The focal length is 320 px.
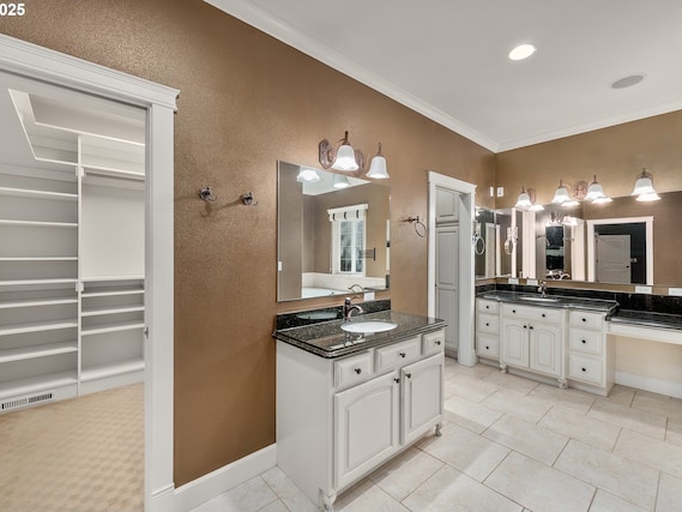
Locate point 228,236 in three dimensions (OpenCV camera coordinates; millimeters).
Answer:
(-681, -116, 1951)

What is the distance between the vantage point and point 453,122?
354cm

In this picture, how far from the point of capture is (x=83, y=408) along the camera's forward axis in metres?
2.99

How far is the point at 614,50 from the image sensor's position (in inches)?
87.8

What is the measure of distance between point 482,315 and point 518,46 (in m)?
2.82

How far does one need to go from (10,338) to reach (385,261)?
373 cm

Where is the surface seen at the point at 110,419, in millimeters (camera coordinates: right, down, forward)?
(-1966, 1400, 2790)

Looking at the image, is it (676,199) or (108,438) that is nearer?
(108,438)

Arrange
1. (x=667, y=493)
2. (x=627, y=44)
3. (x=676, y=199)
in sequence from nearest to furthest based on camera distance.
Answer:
(x=667, y=493) → (x=627, y=44) → (x=676, y=199)

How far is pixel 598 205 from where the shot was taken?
11.2 ft

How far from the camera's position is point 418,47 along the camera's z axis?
232cm

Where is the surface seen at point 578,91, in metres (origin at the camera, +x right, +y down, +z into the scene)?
(2.21, -1.52, 2.84)

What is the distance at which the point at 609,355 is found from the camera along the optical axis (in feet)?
10.0

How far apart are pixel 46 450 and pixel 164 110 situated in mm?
2525

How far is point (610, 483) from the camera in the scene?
1.88 m

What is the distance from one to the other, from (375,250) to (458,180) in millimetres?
1604

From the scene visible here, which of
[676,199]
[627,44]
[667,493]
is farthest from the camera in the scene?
[676,199]

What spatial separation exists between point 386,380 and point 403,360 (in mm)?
193

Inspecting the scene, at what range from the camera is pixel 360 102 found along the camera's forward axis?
2.67 metres

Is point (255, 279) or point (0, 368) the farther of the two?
point (0, 368)

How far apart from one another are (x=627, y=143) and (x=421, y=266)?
8.46ft

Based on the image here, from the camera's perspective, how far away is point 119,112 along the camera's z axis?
174 cm

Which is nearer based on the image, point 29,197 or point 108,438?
point 108,438
